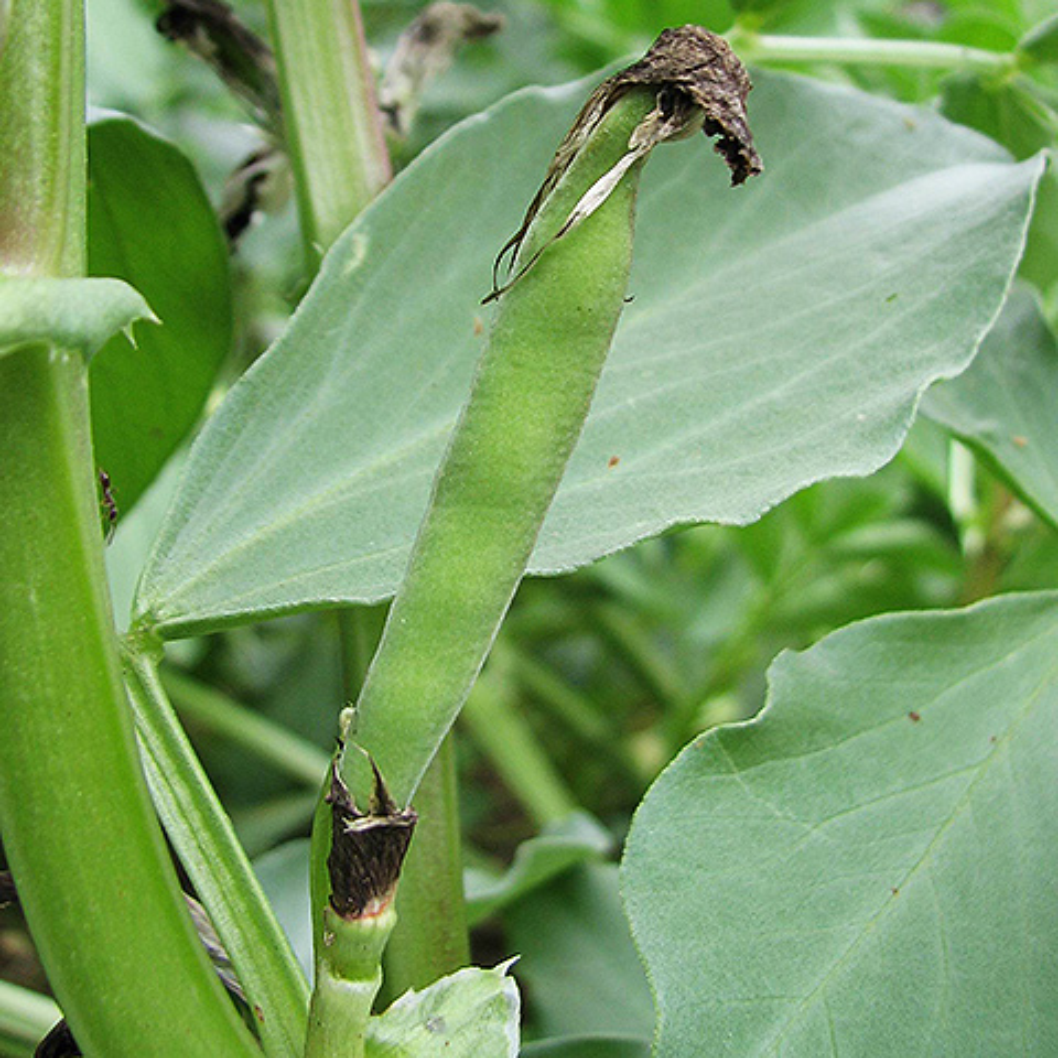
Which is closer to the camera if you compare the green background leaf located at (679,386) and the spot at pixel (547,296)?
The spot at pixel (547,296).
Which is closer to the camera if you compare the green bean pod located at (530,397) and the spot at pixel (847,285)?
The green bean pod located at (530,397).
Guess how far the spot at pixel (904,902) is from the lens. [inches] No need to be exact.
7 in.
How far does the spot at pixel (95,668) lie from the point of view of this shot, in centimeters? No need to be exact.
15 cm.
